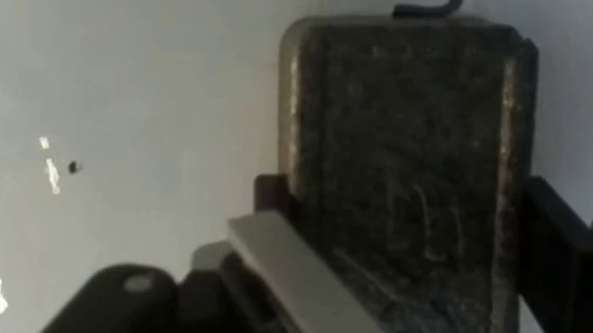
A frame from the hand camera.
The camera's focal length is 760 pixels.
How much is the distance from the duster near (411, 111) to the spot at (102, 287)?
7.5 cm
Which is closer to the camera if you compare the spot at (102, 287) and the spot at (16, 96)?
the spot at (102, 287)
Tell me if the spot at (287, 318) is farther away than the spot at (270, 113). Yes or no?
no
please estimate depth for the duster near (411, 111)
15.7 cm
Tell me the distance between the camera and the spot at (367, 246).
16.1 cm
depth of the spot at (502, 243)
16.2 cm
